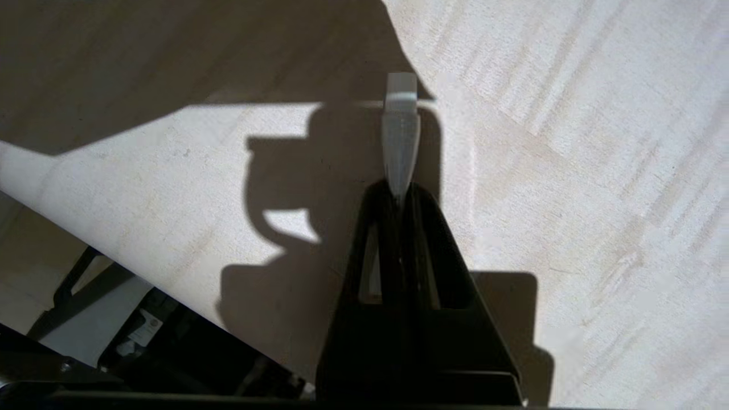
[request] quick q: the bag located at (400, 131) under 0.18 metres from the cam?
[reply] yes
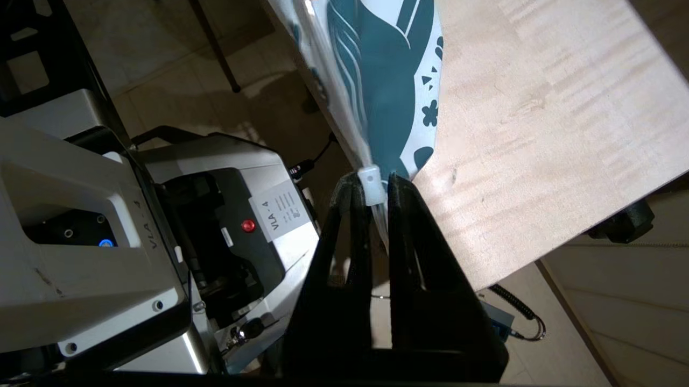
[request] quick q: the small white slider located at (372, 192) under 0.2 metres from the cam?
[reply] yes
